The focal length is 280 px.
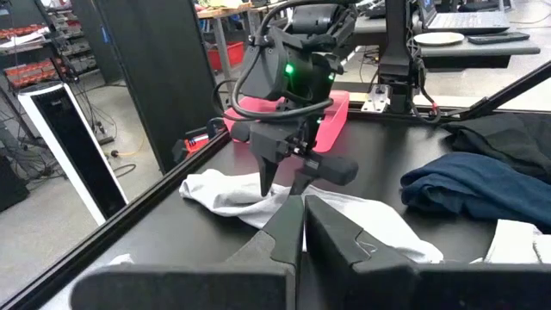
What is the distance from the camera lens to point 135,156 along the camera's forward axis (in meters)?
2.506

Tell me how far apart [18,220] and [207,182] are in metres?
2.216

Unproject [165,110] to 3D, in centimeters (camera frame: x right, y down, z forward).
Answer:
(-69.6, -29.1, 172.4)

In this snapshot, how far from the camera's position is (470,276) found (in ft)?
0.114

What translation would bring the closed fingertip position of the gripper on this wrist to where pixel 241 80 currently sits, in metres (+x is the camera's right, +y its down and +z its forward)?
(-0.051, -0.106, 0.207)

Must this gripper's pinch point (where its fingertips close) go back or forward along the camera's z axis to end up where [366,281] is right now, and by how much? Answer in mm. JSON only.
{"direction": "back", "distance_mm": 59}

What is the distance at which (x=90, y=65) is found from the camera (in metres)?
4.806

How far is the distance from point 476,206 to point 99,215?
1.508m

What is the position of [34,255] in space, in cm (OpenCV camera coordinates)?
(-140.4, 56.5, 159.3)

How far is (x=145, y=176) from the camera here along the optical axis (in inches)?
85.84

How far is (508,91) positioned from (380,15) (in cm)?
65.9

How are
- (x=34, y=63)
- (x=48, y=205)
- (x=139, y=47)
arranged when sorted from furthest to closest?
(x=34, y=63)
(x=48, y=205)
(x=139, y=47)

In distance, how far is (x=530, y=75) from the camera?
506 millimetres

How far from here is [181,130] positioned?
1831 millimetres

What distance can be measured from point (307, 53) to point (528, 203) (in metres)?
0.334

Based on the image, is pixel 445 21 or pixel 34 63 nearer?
pixel 445 21

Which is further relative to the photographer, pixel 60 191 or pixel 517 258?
pixel 60 191

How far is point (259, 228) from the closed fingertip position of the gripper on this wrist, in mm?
306

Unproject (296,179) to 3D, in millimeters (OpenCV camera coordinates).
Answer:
(26, 30, 382)

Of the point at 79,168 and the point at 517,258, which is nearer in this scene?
the point at 517,258

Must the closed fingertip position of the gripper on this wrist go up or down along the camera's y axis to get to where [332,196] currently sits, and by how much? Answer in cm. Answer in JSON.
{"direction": "down", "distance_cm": 4.3}

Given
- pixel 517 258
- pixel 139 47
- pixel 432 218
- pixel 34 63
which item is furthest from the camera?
pixel 34 63

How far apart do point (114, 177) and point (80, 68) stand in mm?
4537

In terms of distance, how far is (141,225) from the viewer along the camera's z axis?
45.4cm

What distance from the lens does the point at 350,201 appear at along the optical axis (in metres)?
0.422

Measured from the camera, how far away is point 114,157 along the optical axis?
254.5 centimetres

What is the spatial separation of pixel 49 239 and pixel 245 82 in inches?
79.34
